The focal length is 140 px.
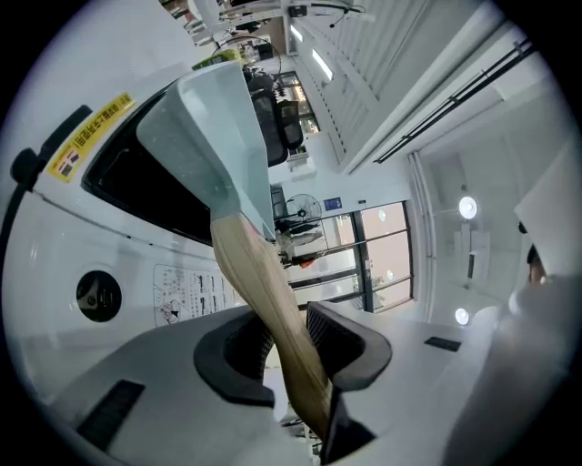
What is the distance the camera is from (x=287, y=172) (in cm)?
304.1

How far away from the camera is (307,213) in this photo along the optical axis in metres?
3.41

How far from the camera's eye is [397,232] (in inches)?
146.57

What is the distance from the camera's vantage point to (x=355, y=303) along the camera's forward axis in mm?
3928

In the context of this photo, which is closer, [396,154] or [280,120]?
[280,120]

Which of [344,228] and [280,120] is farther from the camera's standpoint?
[344,228]

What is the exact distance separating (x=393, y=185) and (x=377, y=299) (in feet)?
12.14

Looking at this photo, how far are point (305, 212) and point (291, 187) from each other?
1.07 metres

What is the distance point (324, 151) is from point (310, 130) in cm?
95.3

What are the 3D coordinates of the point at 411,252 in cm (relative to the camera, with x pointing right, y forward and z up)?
(402.7, 372.8, -68.9)

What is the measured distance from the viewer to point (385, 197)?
3500 mm

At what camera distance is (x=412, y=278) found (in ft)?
12.32

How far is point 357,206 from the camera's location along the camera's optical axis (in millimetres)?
3530

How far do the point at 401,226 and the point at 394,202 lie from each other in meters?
0.85

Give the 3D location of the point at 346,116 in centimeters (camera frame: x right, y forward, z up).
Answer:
(130.4, 259.2, 276.7)

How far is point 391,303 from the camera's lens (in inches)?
152.64

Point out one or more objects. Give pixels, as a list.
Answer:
- pan (204, 137)
- handle (273, 301)
